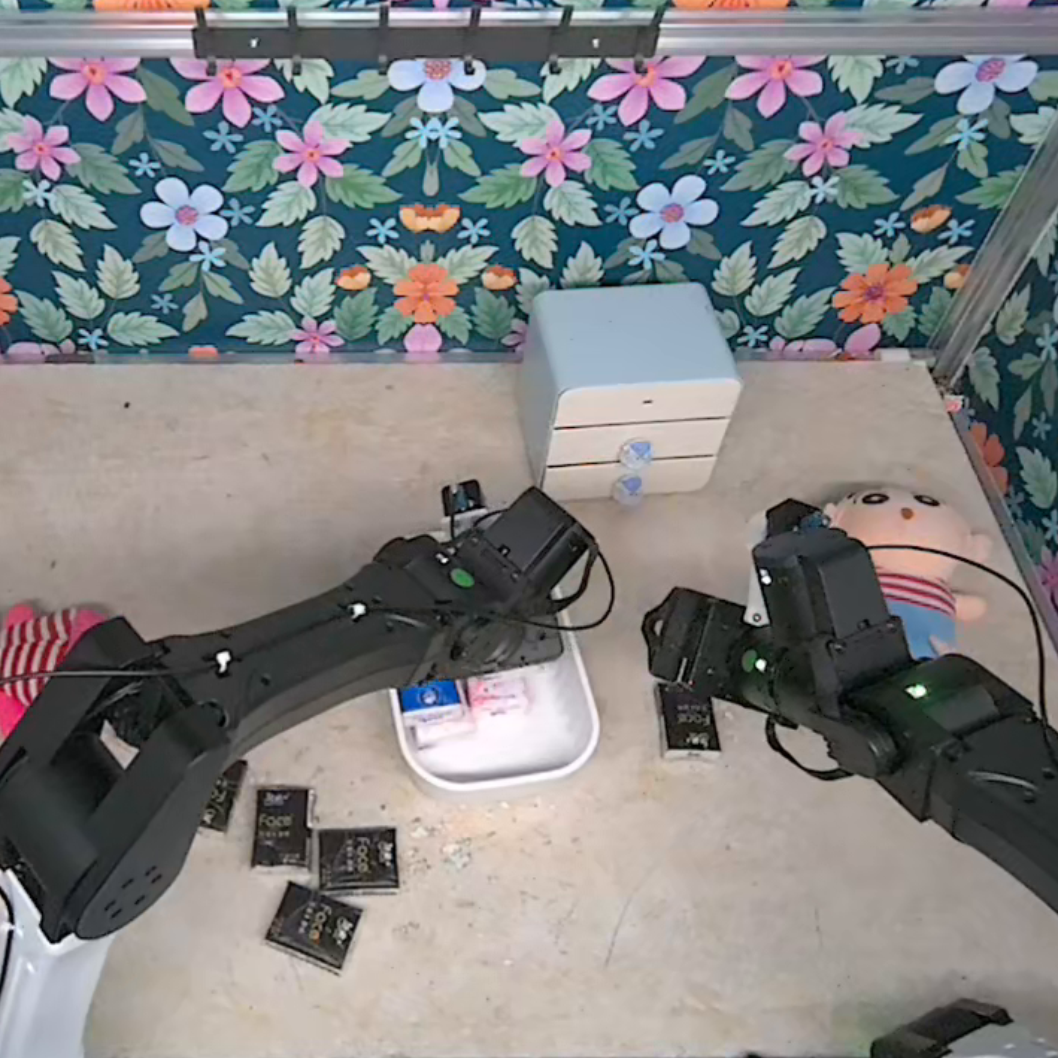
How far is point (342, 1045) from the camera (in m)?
0.797
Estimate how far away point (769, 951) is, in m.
0.836
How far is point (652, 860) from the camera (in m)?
0.887
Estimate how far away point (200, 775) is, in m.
0.486
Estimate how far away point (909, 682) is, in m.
0.598
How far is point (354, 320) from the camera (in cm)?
122.7
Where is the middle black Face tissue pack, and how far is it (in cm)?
(279, 839), 86.7 cm
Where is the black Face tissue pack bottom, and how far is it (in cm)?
(309, 921), 82.5 cm
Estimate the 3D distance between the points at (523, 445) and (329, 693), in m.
0.622
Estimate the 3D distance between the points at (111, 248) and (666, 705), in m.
0.716
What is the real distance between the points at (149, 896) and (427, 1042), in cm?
37.3
